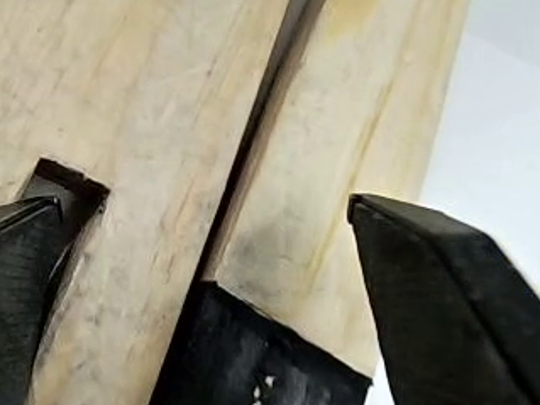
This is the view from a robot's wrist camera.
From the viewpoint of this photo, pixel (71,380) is 8.7 centimetres away.
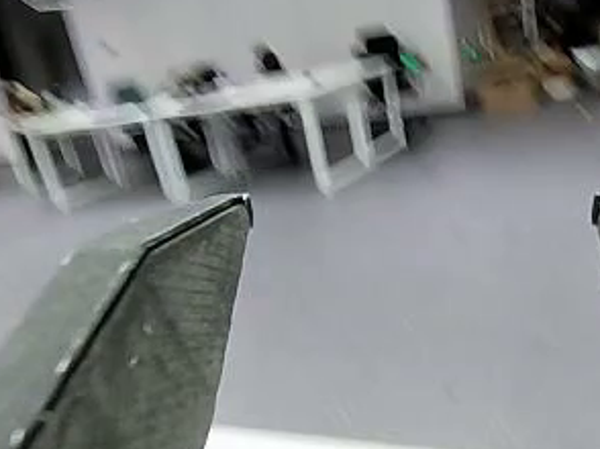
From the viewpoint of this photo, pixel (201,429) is 9.1 centimetres away.
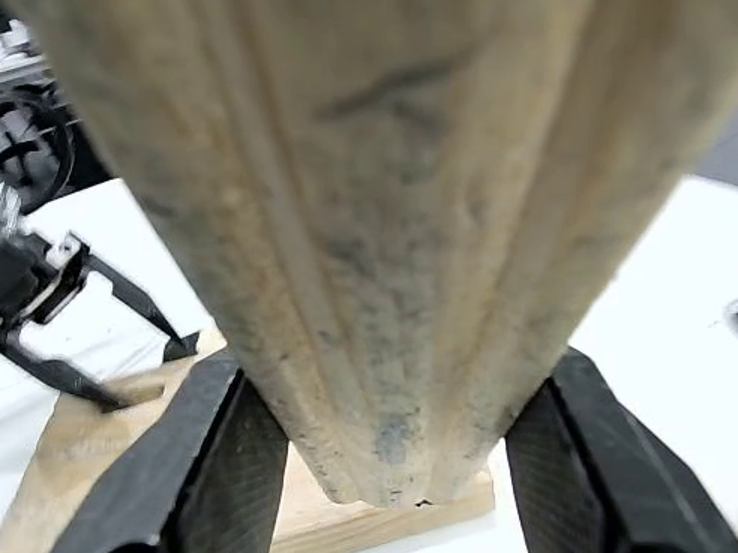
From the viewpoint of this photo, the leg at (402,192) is 4.3 centimetres away.
